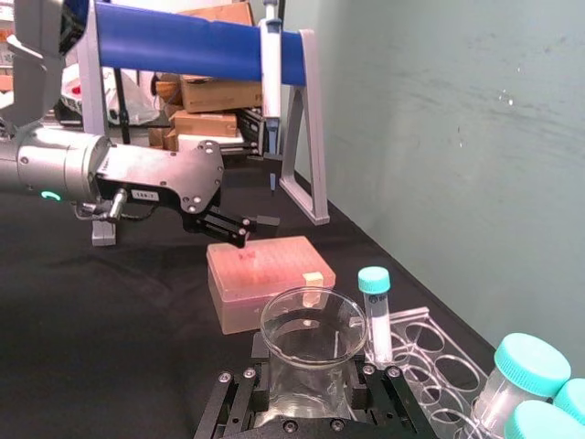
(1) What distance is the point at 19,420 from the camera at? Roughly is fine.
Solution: ~25 cm.
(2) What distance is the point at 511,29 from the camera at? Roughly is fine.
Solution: ~68 cm.
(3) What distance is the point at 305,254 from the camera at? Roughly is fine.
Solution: ~39 cm.
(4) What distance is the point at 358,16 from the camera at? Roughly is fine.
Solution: ~109 cm.
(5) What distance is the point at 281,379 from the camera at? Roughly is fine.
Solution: ~14 cm.
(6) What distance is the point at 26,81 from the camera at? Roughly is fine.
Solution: ~22 cm.
